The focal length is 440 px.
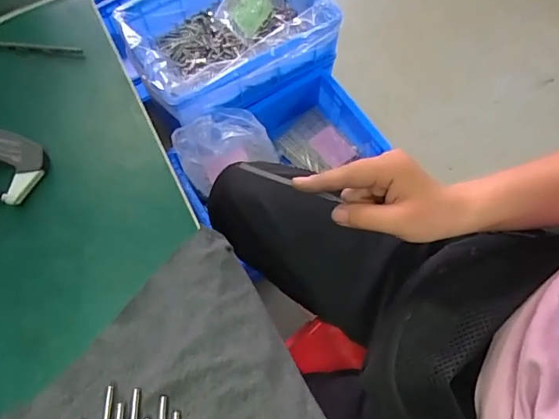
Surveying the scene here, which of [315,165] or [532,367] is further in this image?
[315,165]

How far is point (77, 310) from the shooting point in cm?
26.0

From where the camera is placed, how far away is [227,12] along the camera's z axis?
94.9 centimetres

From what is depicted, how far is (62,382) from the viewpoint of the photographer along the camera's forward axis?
244 millimetres

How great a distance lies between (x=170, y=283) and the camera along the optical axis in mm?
268

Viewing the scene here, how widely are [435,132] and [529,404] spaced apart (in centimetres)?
140.8

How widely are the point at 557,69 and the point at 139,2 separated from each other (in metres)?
1.223

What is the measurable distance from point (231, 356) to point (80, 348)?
94 millimetres

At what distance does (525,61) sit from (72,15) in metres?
1.441

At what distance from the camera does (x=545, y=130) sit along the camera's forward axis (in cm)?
150.8

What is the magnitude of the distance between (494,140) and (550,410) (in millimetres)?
1477

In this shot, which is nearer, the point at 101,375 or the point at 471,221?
the point at 101,375

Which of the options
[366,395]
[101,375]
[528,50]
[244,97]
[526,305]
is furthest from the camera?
[528,50]

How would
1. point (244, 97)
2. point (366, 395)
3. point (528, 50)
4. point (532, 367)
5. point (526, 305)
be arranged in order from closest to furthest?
point (532, 367) → point (526, 305) → point (366, 395) → point (244, 97) → point (528, 50)

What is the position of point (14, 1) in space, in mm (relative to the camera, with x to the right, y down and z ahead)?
(-254, -198, 416)

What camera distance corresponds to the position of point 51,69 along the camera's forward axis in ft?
1.093

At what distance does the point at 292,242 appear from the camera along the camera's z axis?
53.0 cm

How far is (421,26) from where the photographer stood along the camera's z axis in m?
1.520

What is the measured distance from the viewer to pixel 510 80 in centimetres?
146.3

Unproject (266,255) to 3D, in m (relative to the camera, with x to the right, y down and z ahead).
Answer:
(-0.017, 0.058, 0.536)

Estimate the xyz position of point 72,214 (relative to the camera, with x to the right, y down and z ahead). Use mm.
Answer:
(-142, 4, 289)

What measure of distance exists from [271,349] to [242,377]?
0.026 m

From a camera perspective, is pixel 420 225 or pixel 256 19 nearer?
pixel 420 225
